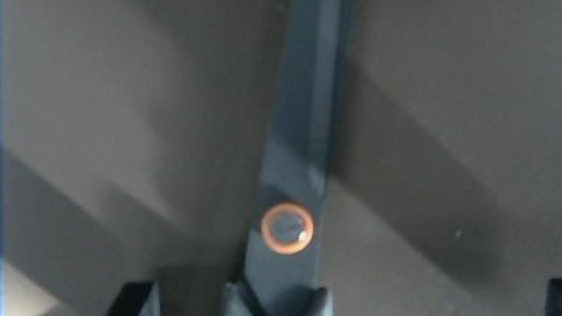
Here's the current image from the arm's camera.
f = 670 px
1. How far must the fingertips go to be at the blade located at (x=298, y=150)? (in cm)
4.4 cm in a straight line.
